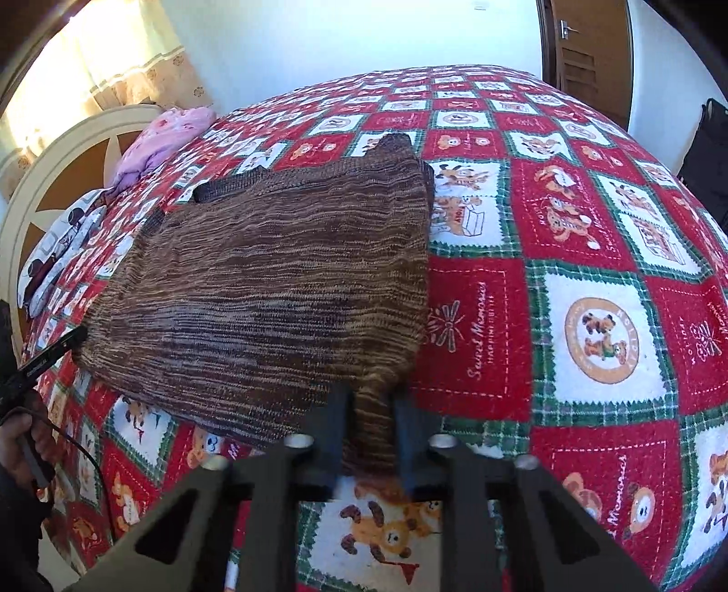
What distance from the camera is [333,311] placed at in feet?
0.458

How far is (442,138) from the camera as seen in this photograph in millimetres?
278

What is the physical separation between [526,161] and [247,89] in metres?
2.491

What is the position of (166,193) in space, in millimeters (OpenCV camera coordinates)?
(-446, -268, 465)

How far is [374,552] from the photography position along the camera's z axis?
0.278ft

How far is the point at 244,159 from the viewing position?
37.8 cm

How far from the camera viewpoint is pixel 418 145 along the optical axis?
0.906 ft

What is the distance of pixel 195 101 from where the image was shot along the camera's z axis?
122.6 cm

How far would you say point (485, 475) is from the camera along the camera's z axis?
63mm

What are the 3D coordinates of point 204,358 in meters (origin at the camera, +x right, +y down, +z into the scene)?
(-0.096, 0.027, 0.145)

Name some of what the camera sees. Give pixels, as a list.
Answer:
- patterned curtain (127, 59)

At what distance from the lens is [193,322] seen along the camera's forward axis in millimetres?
160

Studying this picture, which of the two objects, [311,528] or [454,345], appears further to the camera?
[454,345]

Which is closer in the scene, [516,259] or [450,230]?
[516,259]

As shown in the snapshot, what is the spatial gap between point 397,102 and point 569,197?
39.2 centimetres

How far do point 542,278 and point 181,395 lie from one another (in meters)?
0.227

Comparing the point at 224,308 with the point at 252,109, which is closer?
the point at 224,308

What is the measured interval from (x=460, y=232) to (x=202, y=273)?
19.4cm
